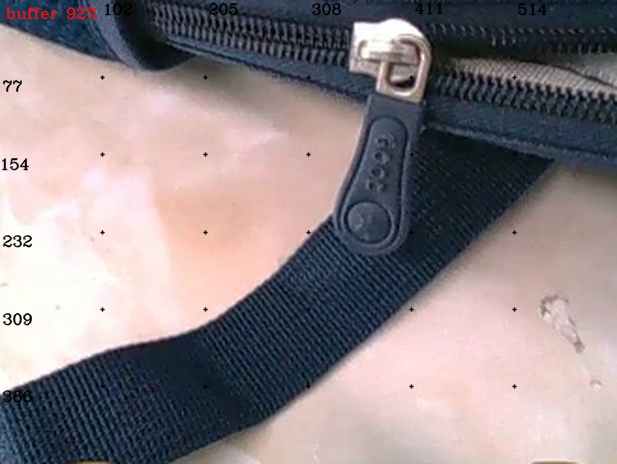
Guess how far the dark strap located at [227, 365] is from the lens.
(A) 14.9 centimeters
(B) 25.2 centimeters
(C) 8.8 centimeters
A
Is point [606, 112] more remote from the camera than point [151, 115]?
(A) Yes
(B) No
B
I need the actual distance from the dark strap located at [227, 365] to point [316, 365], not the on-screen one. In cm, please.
1.8 centimeters
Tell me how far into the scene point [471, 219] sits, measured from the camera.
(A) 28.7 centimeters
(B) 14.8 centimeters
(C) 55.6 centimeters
B
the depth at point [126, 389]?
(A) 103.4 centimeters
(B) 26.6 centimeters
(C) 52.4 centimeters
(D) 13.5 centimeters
D
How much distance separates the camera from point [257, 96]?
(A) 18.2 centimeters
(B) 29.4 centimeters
A
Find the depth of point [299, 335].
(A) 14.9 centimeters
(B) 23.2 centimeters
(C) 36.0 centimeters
A
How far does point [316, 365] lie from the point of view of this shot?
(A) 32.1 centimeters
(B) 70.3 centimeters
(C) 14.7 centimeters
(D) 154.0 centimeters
C
